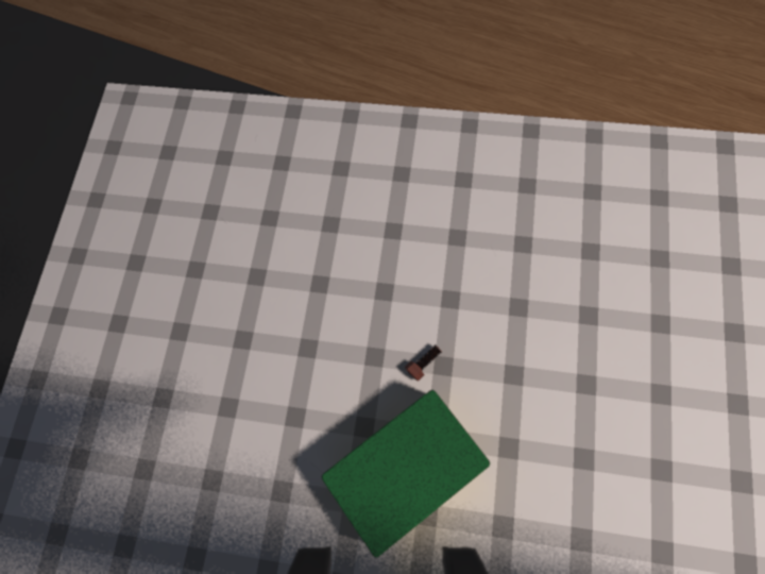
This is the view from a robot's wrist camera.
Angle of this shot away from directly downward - 18°
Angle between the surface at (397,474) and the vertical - 90°
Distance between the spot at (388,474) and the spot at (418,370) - 7.5 cm
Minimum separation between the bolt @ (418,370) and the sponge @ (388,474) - 1.2 cm
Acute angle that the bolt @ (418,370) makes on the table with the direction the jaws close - 42°
